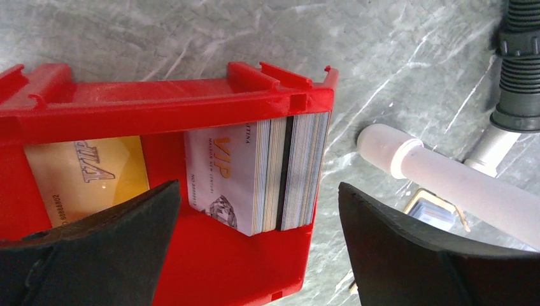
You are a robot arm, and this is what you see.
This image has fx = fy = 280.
Measured from the camera, the farther of the spot at (x=116, y=65) and the spot at (x=383, y=246) is the spot at (x=116, y=65).
Relative to the camera, the spot at (x=139, y=244) sits at a depth of 102 millimeters.
Straight-line distance, the spot at (x=404, y=188) to the spot at (x=400, y=257): 259 millimeters.
Comparing how far the spot at (x=404, y=188) and the spot at (x=366, y=140) are from the camera, the farther is the spot at (x=404, y=188).
